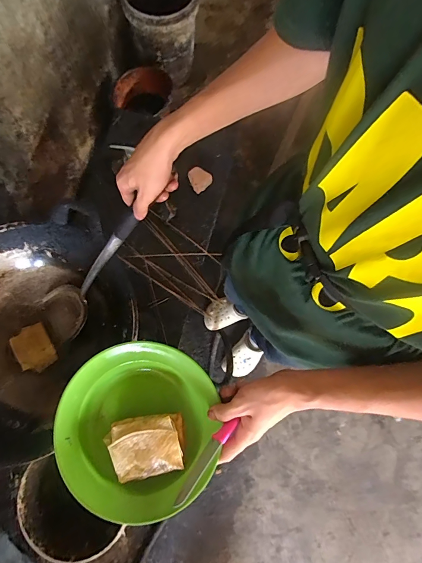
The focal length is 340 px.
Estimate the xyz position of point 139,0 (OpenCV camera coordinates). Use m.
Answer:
(-0.366, -1.417, 1.673)

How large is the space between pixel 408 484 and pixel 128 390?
57.17 inches

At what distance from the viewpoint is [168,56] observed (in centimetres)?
177.4

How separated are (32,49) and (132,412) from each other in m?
1.262

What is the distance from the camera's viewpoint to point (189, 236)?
0.988 metres

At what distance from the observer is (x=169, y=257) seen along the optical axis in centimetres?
98.3

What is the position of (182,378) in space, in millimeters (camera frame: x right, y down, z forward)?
(-41, 134, 468)

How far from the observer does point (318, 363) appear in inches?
19.71

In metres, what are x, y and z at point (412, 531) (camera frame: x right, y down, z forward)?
(0.775, 0.968, 1.375)

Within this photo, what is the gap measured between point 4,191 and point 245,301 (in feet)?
3.196

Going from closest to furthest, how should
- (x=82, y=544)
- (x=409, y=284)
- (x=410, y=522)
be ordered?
(x=409, y=284) < (x=82, y=544) < (x=410, y=522)

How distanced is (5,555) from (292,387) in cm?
144.3

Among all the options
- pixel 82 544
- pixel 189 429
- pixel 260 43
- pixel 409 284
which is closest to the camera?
pixel 409 284

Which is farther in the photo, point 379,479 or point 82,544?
point 379,479

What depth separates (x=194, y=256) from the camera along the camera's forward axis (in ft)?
3.166

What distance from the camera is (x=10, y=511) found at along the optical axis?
4.427 feet

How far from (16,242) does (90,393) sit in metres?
0.427

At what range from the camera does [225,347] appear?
4.747ft

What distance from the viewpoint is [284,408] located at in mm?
400

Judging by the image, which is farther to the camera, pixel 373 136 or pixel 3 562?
pixel 3 562

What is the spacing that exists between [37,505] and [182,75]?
2094mm

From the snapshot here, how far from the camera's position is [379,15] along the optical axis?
0.684 ft

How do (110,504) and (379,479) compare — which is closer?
(110,504)
